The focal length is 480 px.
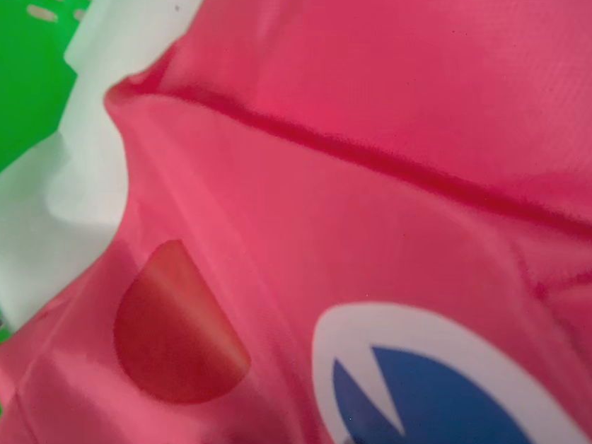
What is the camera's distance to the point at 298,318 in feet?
0.353

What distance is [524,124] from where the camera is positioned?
62mm

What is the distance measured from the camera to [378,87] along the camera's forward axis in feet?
0.236

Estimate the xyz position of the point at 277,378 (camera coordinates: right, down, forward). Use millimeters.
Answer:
(-5, 34, 114)

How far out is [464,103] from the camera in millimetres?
65

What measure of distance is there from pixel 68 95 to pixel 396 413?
0.147 metres

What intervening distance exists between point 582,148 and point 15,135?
6.73 inches

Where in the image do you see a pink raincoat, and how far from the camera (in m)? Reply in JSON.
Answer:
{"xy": [556, 34], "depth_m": 0.057}

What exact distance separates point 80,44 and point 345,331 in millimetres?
130

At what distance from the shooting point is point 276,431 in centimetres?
11.3

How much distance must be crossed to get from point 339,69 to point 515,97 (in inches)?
1.03

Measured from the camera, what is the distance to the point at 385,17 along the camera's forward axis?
0.218 feet

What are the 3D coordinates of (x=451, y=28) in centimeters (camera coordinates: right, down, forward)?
(2.0, -2.4, 6.2)

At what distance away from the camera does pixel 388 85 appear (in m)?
0.071

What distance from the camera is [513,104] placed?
0.062m
